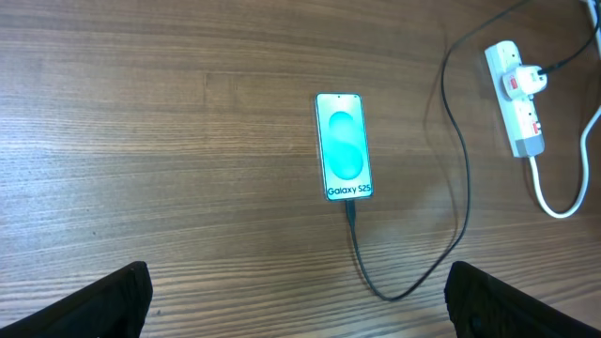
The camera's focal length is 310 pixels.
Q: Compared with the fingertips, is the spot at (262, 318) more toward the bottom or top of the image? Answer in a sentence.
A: The spot at (262, 318) is closer to the bottom edge than the fingertips.
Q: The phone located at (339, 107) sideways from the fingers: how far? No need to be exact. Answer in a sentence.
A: Seen from the wrist camera, the phone located at (339, 107) is offset from the fingertips by 2 in right.
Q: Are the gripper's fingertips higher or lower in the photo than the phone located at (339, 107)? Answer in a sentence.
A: In the photo, the gripper's fingertips appear lower than the phone located at (339, 107).
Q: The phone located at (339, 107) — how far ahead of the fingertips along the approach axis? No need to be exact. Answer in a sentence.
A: Depth-wise, along the approach, the phone located at (339, 107) lies in front of the fingers by 14 in.
